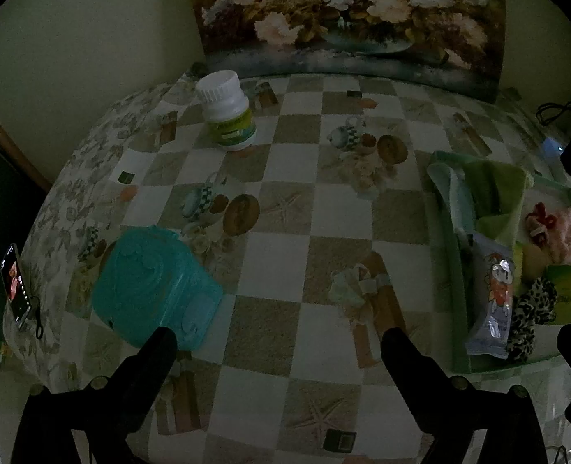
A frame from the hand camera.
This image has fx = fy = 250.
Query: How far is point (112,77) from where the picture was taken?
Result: 48.4 cm.
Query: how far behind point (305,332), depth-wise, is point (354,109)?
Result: 12.9 cm.
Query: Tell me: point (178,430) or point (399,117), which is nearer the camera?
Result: Point (178,430).
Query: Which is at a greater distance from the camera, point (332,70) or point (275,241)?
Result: Point (332,70).
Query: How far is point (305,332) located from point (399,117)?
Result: 30.8 cm.
